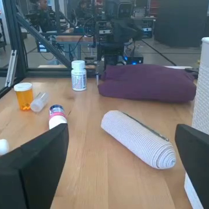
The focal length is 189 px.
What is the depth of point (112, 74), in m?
0.64
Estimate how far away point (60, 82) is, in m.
0.70
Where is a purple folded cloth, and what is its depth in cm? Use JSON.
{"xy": [147, 81], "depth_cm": 55.7}
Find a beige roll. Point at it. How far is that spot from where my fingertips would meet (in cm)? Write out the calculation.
Where the fingertips would meet: pixel (122, 136), depth ~ 10.9 cm
Beige roll: pixel (139, 139), depth ~ 32.9 cm
Ahead = object depth - fingertip depth = 32.9 - 10.9 = 22.0 cm
Right of the fingertips ~ 5.2 cm
Down from the fingertips ~ 4.3 cm
Distance = sqrt(ahead**2 + right**2 + down**2) = sqrt(22.0**2 + 5.2**2 + 4.3**2) = 23.0 cm
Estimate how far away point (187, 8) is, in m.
4.30
